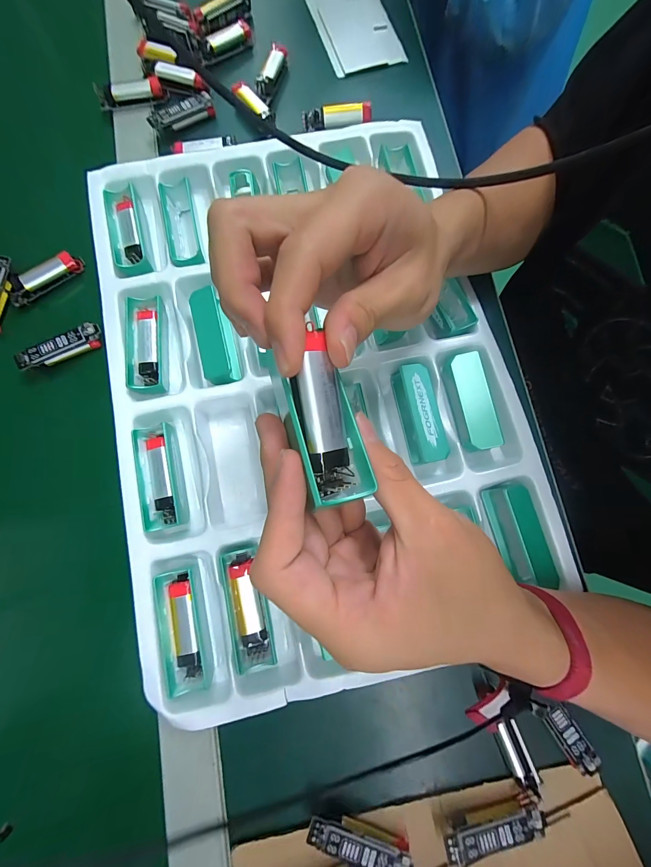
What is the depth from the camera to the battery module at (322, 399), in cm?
13.2
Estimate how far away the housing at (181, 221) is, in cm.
30.3
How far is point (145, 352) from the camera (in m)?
0.273
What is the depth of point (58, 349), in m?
0.279
